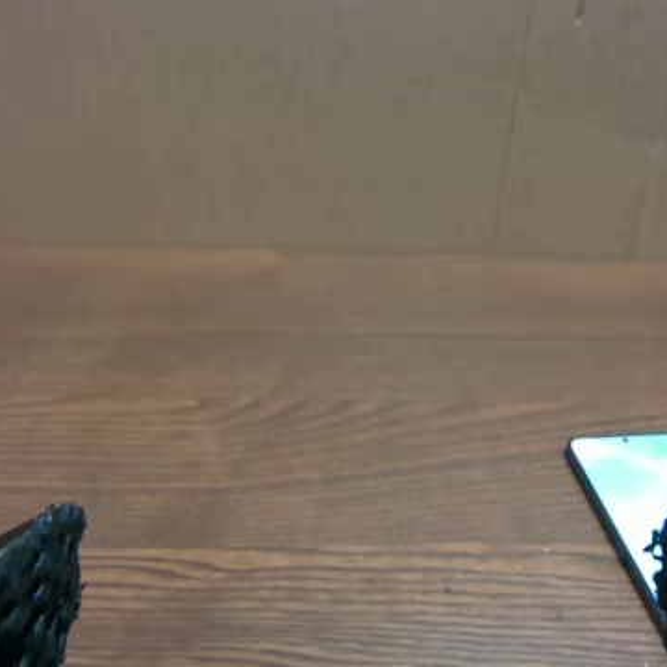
Depth estimate for the phone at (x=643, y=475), please.
Answer:
34.0 centimetres
Which direction and how far sideways to align the fingertips with the phone?
Answer:
right by 15.0 centimetres
